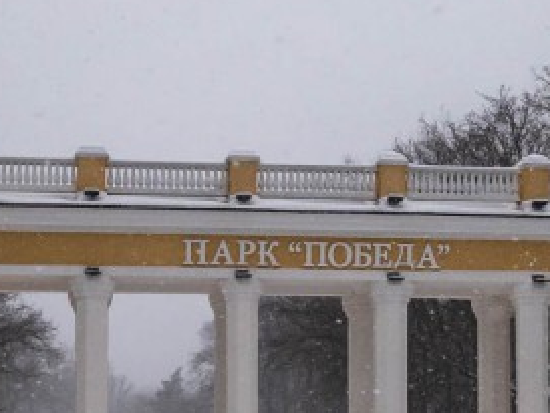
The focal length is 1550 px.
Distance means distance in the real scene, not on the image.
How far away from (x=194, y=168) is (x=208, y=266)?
2.22m

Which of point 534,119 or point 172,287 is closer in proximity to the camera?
point 172,287

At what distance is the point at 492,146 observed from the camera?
53.2m

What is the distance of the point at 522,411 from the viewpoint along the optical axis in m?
32.8

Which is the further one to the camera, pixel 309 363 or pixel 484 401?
pixel 309 363

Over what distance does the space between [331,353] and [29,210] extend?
28769 millimetres

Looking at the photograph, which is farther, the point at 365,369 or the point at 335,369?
the point at 335,369

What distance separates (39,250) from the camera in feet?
104

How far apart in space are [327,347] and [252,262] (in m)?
27.4

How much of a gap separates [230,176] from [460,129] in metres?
27.5

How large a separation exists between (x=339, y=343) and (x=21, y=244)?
27.8 metres

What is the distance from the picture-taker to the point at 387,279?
3245 cm

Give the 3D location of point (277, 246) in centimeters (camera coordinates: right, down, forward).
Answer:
(4, 84, 3235)

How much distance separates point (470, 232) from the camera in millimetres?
32456

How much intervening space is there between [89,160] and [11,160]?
5.35 feet

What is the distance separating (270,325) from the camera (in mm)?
70459

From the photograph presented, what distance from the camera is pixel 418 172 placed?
33401mm

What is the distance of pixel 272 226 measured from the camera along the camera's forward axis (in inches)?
1269

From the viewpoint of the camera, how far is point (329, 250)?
32379 millimetres

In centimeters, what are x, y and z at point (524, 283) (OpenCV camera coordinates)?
(527, 161, 3258)

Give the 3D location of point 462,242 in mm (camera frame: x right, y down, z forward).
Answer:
(3953, 763, 32644)
